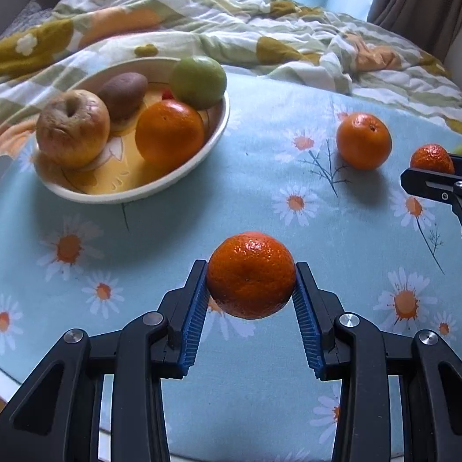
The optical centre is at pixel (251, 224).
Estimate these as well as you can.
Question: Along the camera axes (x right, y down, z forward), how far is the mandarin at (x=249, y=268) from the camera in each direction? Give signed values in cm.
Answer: (-0.1, 2.5, 9.6)

